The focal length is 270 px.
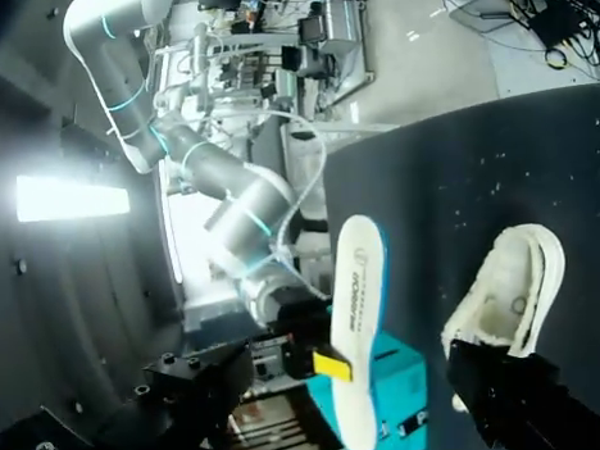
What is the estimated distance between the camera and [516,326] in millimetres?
216

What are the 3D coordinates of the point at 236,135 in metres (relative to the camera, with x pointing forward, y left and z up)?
(4.319, 1.101, 1.504)

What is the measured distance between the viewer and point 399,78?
1.38m

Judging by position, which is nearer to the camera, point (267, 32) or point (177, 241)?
point (267, 32)

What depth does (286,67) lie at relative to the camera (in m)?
2.12

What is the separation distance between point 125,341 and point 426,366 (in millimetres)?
4568

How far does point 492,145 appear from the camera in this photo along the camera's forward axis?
24.3 centimetres

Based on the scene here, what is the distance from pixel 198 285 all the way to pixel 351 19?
5.12m

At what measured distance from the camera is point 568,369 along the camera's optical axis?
0.15 metres

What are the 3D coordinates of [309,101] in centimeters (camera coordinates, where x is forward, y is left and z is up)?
(277.3, -6.0, 135.3)

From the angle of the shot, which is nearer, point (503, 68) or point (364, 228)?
point (364, 228)

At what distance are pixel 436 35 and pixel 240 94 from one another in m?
3.06

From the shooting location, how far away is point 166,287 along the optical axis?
4883 millimetres

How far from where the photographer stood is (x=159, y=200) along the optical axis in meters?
4.62

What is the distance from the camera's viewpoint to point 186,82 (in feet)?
4.67

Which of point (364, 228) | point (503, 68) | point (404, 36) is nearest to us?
point (364, 228)

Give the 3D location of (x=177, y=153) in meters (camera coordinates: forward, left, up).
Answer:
(0.538, 0.271, 0.159)

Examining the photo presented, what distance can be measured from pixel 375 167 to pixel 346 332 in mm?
369

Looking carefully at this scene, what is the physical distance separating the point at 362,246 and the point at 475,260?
210 mm

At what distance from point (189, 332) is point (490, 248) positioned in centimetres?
191.4

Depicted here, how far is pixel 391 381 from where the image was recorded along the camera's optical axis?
38.9cm

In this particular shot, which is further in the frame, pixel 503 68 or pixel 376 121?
pixel 376 121

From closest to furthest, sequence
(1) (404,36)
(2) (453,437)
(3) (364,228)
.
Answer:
(3) (364,228) < (2) (453,437) < (1) (404,36)
